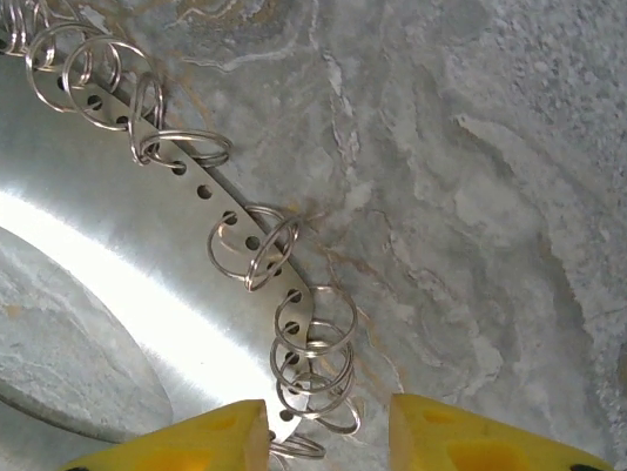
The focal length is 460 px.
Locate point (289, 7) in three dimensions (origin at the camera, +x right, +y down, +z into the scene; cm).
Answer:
(-0.6, -5.9, 12.0)

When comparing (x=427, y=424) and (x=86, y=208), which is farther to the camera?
(x=86, y=208)

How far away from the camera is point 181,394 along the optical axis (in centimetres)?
14.4

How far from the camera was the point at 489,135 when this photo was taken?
0.396 ft

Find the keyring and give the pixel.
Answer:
(149, 140)

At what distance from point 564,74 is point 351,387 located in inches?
4.11

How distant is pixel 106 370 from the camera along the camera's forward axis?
0.145 metres

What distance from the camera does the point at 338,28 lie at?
11.9 cm

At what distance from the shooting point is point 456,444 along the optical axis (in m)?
0.070

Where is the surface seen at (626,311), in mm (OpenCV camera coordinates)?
(88, 22, 126)

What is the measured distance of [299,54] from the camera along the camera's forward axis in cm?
12.2

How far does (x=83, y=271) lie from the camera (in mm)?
139

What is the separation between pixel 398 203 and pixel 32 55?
0.358 feet

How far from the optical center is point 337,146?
12.5cm

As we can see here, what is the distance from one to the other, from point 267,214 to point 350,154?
2.9cm

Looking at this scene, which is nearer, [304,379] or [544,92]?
[544,92]

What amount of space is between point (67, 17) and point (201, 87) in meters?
0.041

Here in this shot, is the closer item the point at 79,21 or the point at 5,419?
the point at 79,21
